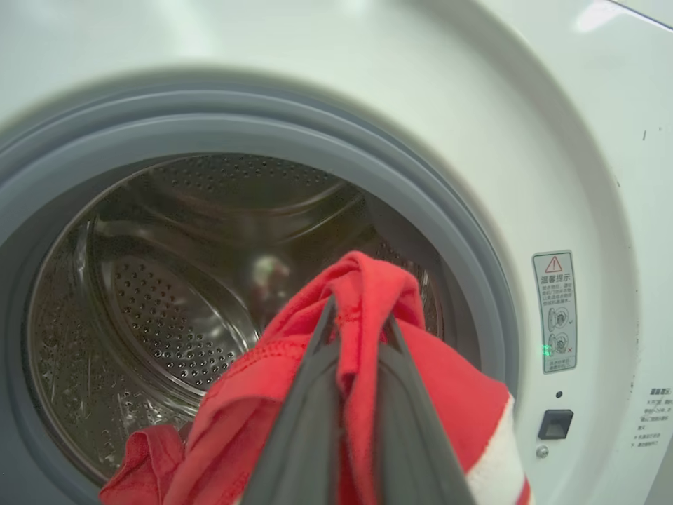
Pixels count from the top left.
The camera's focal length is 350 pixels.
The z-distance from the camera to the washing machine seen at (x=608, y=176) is 16cm.
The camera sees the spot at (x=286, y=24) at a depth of 13cm.
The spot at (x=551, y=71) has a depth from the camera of 14cm.
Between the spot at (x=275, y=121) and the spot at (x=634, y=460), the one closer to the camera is the spot at (x=275, y=121).
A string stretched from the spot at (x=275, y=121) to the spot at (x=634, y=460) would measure 30cm.
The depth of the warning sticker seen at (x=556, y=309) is 19cm.
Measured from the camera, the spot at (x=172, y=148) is 14cm away.
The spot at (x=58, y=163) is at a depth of 13cm.
